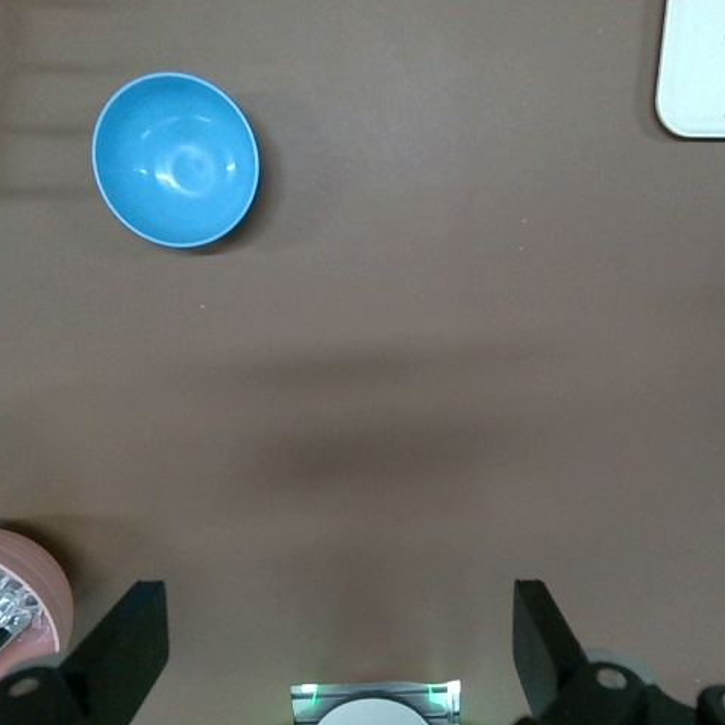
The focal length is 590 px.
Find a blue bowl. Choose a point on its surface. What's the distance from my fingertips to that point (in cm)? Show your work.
Where the fingertips would meet: pixel (342, 592), depth ≈ 16.4 cm
Blue bowl: pixel (173, 144), depth ≈ 50.2 cm
Forward = object depth - fingertip depth = 50.2 - 16.4 = 33.8 cm
Right of the fingertips ≈ -16.6 cm
Down from the fingertips ≈ -25.6 cm
Total distance = √(forward² + right² + down²) = √(33.8² + (-16.6)² + (-25.6)²) = 45.5 cm
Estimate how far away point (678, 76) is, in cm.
50.5
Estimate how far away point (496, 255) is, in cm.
54.2
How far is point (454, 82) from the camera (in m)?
0.505
